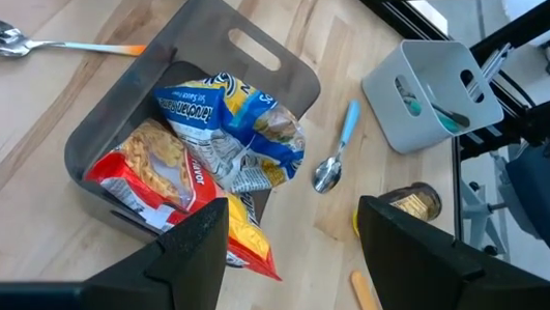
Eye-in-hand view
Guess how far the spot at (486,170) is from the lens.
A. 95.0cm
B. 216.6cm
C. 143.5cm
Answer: B
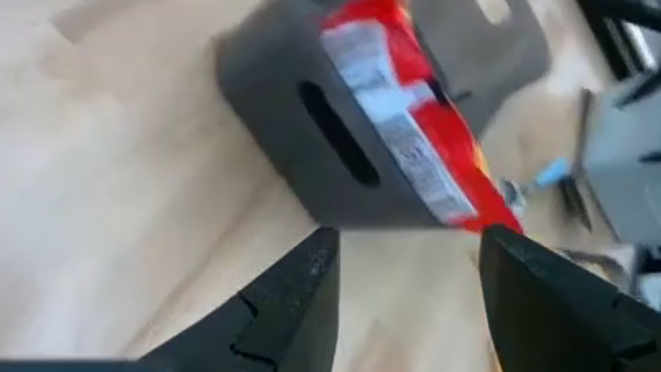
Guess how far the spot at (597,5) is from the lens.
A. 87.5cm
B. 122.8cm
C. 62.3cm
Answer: C
